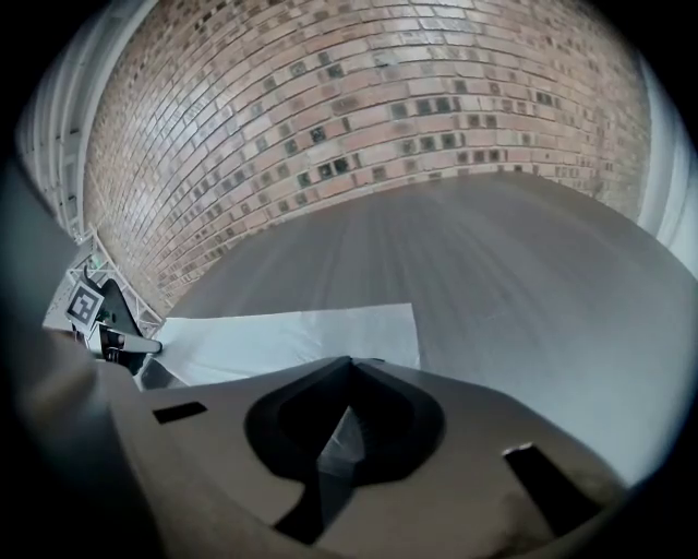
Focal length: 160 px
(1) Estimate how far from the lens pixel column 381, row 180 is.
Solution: about 494 millimeters
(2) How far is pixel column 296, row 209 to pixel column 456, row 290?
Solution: about 599 millimeters
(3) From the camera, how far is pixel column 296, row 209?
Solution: about 578 millimeters
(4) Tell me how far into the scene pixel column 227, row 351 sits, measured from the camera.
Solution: about 153 millimeters
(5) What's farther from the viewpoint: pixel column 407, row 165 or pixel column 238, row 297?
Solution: pixel column 407, row 165
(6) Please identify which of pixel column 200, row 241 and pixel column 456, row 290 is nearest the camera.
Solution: pixel column 456, row 290
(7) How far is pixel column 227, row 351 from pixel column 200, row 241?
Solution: about 899 millimeters
